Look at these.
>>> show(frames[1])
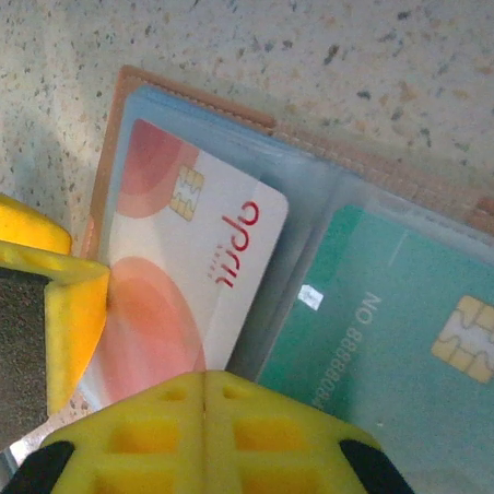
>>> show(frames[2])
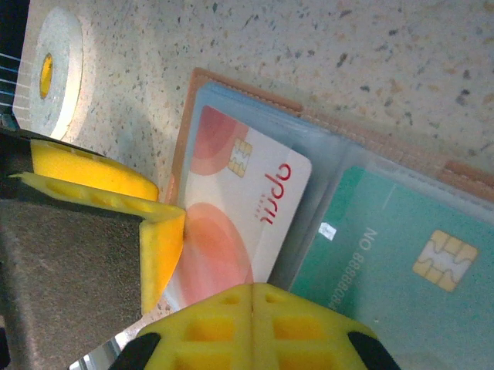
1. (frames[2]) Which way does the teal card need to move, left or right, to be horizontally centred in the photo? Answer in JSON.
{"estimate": "left"}
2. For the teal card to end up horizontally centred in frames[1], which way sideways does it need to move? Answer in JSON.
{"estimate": "left"}
